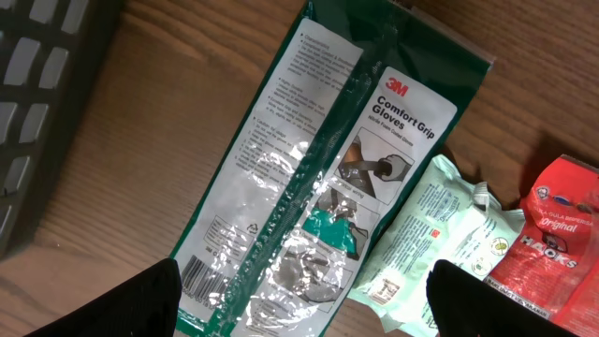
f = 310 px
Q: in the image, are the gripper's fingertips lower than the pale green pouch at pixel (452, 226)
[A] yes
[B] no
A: A
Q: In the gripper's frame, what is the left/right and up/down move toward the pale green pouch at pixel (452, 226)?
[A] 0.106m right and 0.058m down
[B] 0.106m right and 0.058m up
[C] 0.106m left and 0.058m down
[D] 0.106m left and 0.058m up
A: A
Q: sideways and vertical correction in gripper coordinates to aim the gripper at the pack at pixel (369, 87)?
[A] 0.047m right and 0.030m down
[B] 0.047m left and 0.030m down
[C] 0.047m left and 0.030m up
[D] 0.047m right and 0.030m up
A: D
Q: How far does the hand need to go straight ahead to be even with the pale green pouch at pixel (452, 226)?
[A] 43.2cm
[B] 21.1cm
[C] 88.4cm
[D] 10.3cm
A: D
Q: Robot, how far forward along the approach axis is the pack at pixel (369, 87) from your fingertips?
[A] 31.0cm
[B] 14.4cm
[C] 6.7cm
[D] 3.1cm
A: B
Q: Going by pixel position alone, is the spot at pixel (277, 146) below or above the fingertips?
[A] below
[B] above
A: B
